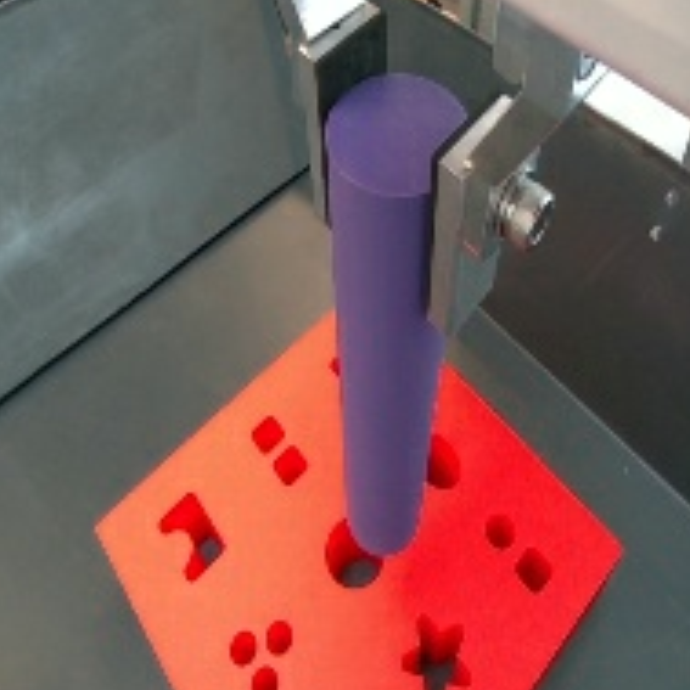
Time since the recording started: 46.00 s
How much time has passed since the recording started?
46.00 s
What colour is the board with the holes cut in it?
Red.
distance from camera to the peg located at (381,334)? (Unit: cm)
14.7 centimeters
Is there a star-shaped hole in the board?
Yes, there is.
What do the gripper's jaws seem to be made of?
They seem to be made of metal.
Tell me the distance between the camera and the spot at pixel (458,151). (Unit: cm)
11.5 centimeters
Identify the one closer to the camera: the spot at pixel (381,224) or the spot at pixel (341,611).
The spot at pixel (381,224)
